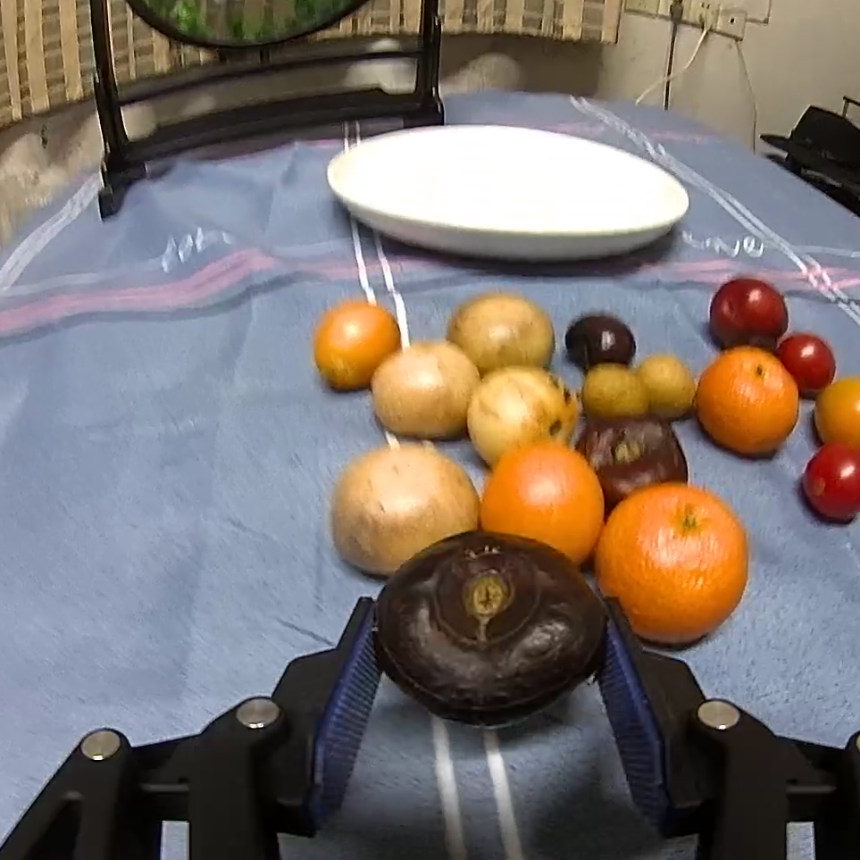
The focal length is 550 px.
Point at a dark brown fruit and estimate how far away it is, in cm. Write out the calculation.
Pixel: (488, 626)
Endpoints: (400, 687), (575, 565)
Span in the image = sqrt((575 - 400)^2 + (687 - 565)^2) = 213 px
Actual span ≈ 4.4 cm
Distance = focal length * actual span / span in the image = 550 * 4.4 / 213 = 11.4 cm
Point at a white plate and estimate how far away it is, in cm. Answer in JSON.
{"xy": [478, 190], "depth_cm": 38.2}
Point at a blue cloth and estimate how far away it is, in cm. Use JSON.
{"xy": [66, 525], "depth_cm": 16.6}
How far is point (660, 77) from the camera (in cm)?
102.6
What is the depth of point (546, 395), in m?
0.183
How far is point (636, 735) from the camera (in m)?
0.080
